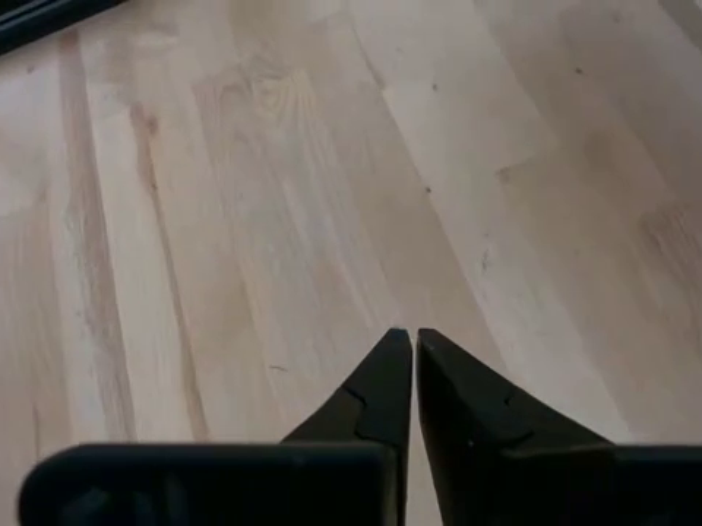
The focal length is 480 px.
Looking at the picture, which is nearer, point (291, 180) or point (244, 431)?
point (244, 431)

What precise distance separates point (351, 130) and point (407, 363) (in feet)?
0.958

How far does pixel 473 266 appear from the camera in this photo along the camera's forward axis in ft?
0.985

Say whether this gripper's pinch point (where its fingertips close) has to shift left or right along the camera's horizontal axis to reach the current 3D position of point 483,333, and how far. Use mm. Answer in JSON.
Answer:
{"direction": "right", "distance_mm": 67}

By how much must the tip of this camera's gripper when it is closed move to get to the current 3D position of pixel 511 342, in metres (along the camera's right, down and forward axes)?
(0.083, 0.028, 0.172)

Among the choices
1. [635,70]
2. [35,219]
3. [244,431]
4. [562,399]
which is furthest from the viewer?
[35,219]

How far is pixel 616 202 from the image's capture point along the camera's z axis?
11.63 inches

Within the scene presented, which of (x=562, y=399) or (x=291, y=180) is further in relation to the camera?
(x=291, y=180)

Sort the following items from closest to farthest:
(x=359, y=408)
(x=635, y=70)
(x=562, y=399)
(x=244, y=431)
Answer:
(x=359, y=408)
(x=562, y=399)
(x=244, y=431)
(x=635, y=70)

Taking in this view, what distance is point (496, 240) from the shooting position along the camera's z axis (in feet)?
0.994

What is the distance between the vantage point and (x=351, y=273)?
315mm

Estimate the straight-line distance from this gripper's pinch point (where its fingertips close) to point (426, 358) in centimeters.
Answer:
2.0

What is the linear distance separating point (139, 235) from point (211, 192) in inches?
2.48

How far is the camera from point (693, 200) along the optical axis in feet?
0.938

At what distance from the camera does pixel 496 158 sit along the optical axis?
322 millimetres

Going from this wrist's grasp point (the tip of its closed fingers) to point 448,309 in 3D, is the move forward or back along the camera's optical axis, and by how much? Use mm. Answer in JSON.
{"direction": "forward", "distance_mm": 186}

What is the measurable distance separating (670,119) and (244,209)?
297 millimetres

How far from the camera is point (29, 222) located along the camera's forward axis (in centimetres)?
38.4

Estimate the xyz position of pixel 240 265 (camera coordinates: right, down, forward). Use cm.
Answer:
(-7.7, 0.2, 33.4)

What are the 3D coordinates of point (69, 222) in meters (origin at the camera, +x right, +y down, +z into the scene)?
(-0.221, -0.032, 0.376)

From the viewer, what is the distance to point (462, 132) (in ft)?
1.094

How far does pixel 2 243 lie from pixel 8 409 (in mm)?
135

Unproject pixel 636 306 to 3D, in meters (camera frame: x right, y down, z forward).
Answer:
(0.169, 0.025, 0.273)

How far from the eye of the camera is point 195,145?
1.237 feet

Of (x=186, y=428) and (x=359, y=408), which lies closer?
(x=359, y=408)

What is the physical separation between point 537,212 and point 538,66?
11.6cm

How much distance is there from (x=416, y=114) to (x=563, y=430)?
0.315 metres
